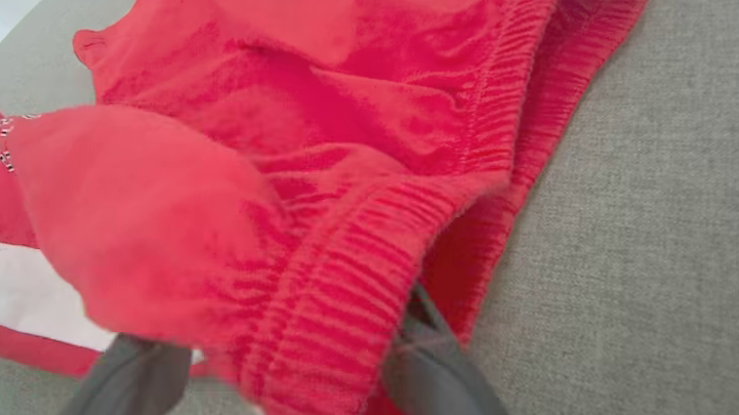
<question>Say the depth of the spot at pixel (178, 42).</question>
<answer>The spot at pixel (178, 42) lies at roughly 234 mm from the camera.</answer>
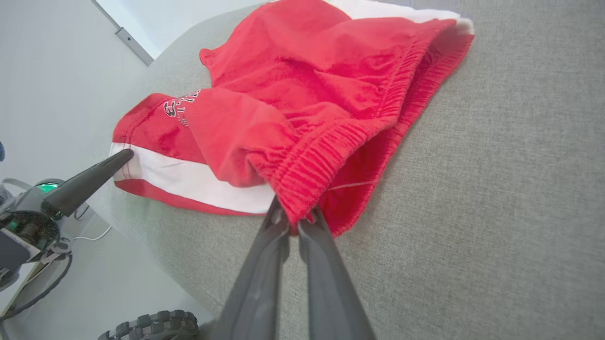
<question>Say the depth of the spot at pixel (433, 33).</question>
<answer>The spot at pixel (433, 33) lies at roughly 149 mm from the camera.</answer>
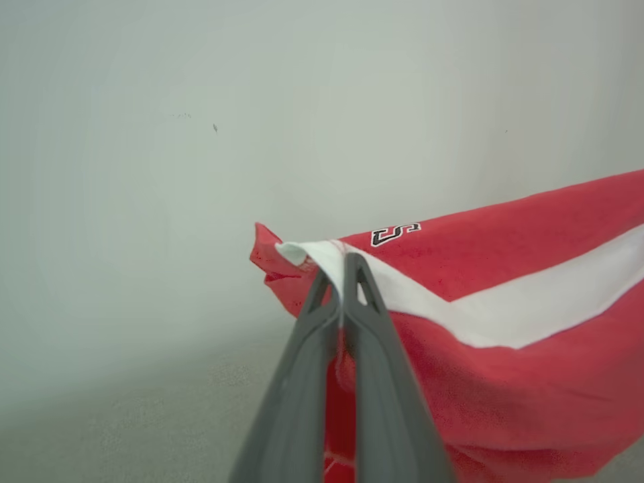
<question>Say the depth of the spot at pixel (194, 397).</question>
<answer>The spot at pixel (194, 397) lies at roughly 345 mm from the camera.</answer>
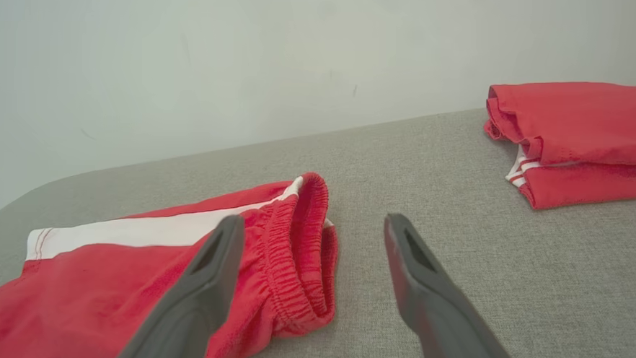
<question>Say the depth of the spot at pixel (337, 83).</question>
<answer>The spot at pixel (337, 83) lies at roughly 575 mm from the camera.</answer>
